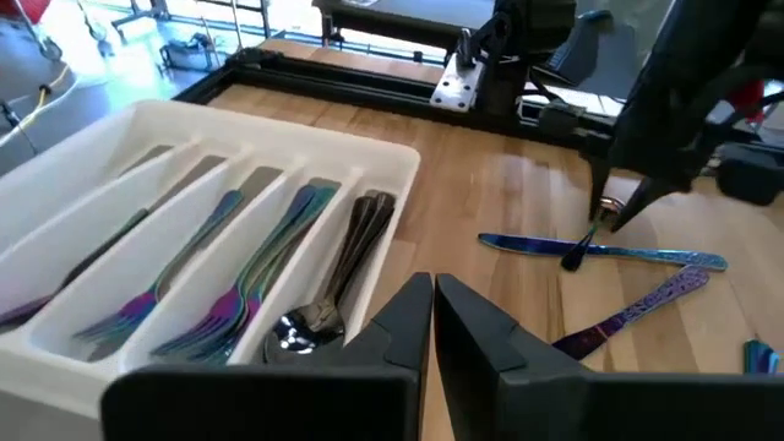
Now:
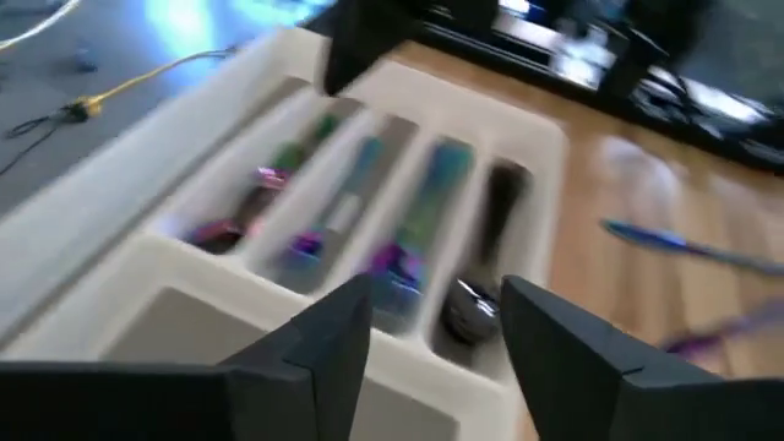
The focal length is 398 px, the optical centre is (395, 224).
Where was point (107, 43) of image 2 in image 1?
hidden
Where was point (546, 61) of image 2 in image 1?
[430, 94]
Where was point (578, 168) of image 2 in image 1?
[456, 188]
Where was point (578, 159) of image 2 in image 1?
[457, 180]
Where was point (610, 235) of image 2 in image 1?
[487, 248]
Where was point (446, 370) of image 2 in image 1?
hidden
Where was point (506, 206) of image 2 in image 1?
[368, 236]
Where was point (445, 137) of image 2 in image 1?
[309, 178]
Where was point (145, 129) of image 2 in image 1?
out of view
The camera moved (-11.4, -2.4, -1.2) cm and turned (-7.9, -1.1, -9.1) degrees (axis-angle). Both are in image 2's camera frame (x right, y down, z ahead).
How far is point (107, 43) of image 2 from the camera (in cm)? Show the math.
Same point in image 1: hidden, so can't triangulate
Depth ≈ 199.4 cm
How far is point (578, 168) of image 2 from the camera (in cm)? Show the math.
Same point in image 1: (456, 188)
Lens distortion: small
Corrected for the turn = (456, 188) rotated by (7.9, 1.1, 9.1) degrees = (475, 143)
Disparity in x = 475 − 578 = -103 px
Pixels from centre = 475 − 395 = 80 px
Depth = (focal length × move right − pixels from centre × move ahead) ÷ disparity = (398 × (-11.4) − 80 × (-1.2)) ÷ (-103) = (-4537.2 − (-96)) ÷ (-103) = -4441.2 ÷ (-103) = 43.1 cm
